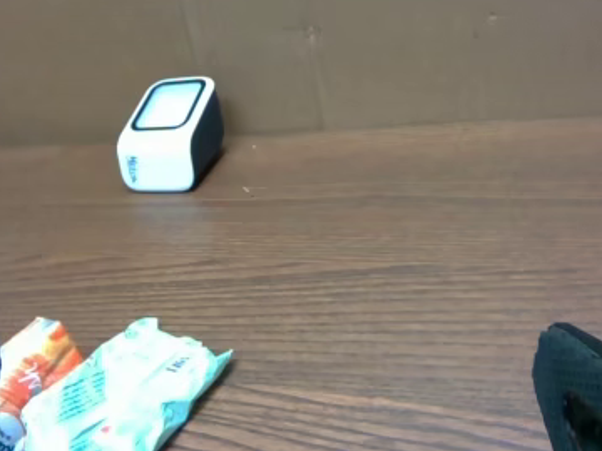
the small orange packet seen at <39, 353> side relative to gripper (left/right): left
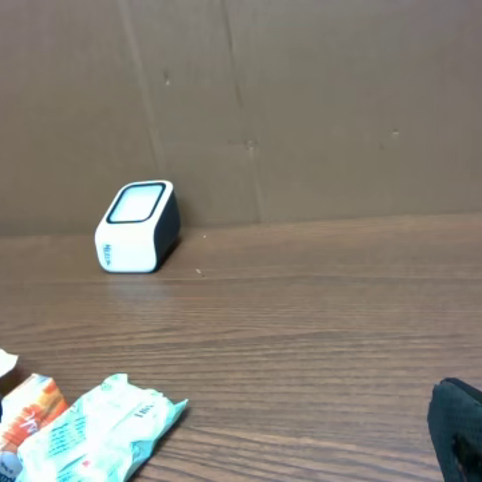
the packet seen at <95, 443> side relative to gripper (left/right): left
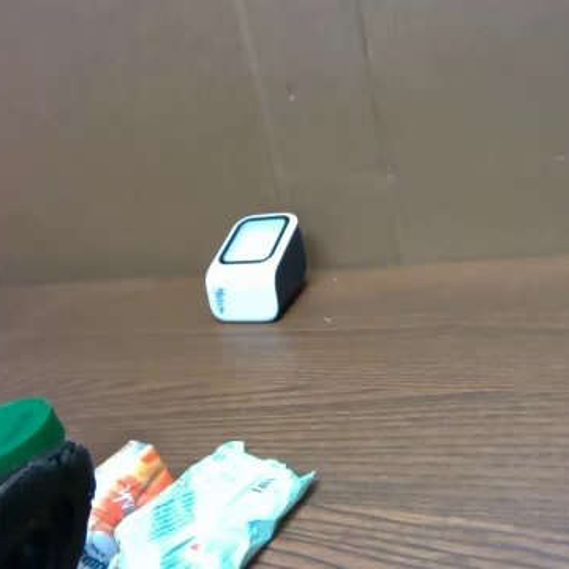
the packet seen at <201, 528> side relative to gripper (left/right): left
